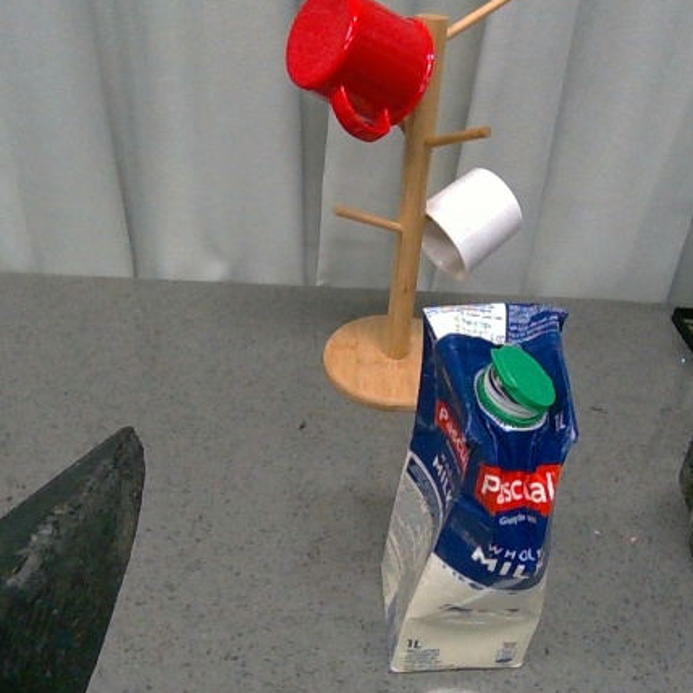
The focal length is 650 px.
* **fingertip plane to the red mug (cm):** 33.3
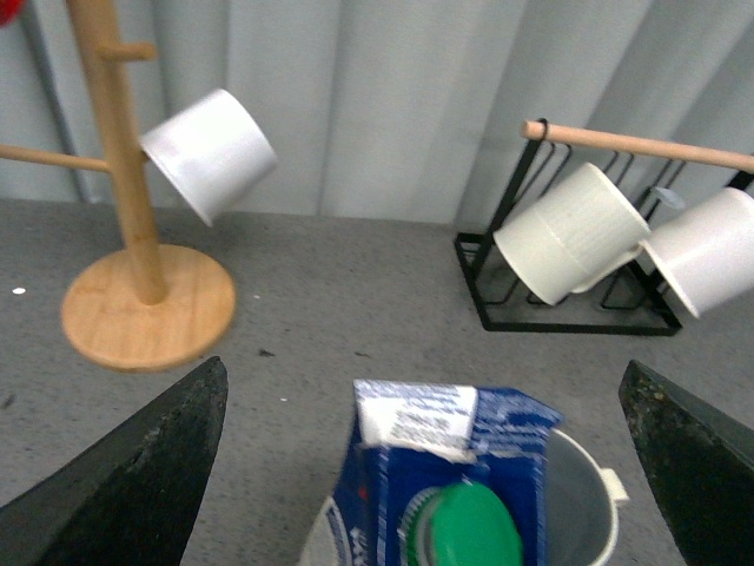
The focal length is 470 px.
* **fingertip plane to the cup near 210,150 (cm):** 22.4
